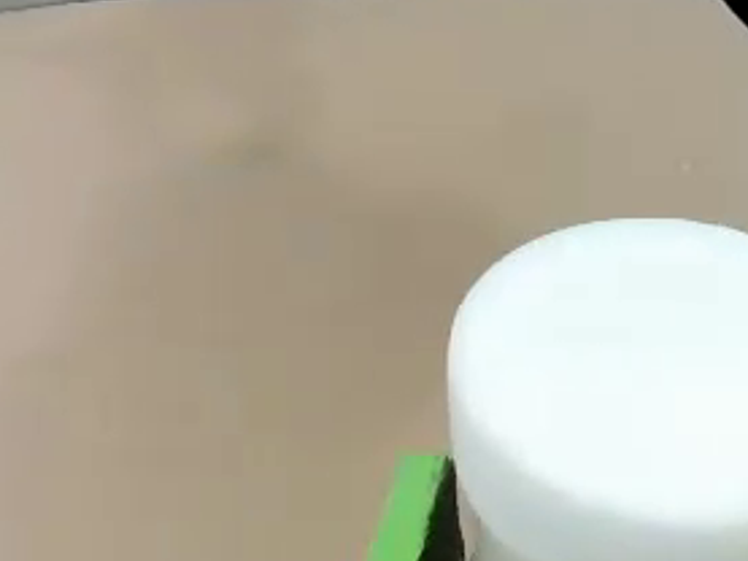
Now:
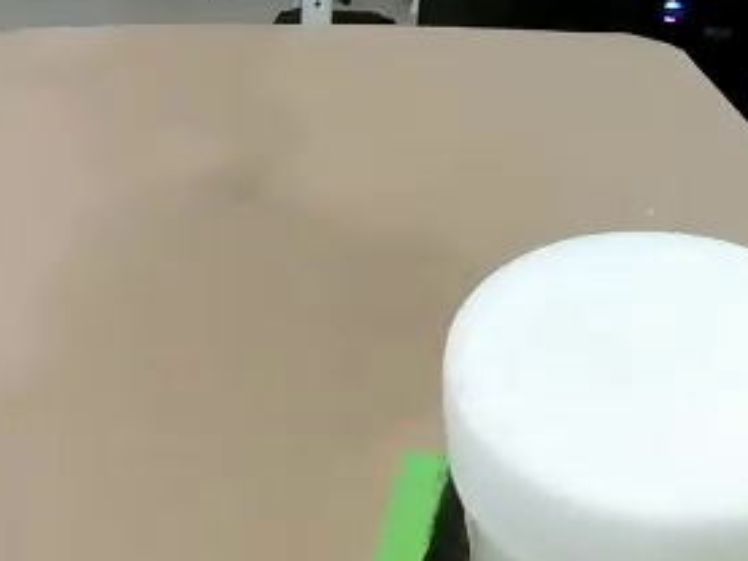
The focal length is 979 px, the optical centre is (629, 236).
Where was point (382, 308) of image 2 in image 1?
[409, 277]
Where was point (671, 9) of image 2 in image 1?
out of view
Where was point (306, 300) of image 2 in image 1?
[333, 271]
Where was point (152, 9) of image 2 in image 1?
out of view
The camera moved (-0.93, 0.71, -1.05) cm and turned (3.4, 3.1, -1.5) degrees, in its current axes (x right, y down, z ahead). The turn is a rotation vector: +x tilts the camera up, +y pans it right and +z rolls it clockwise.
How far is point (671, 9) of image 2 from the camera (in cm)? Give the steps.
Same point in image 1: out of view, so can't triangulate
Estimated depth ≈ 249.9 cm
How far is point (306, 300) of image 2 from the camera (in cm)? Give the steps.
Same point in image 1: (333, 271)
Lens distortion: too large to triangulate
Estimated depth ≈ 39.0 cm
